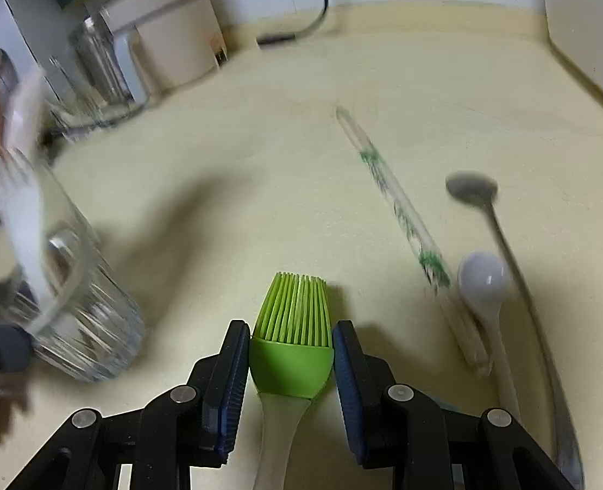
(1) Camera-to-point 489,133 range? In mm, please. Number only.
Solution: 212
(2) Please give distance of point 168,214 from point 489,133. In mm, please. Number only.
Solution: 250
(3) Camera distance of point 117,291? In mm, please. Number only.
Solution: 151
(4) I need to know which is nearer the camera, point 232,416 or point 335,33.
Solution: point 232,416
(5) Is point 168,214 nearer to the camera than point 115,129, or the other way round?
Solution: point 168,214
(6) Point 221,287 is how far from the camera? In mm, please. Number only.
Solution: 178
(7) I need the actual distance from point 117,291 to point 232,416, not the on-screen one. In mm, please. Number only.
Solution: 109
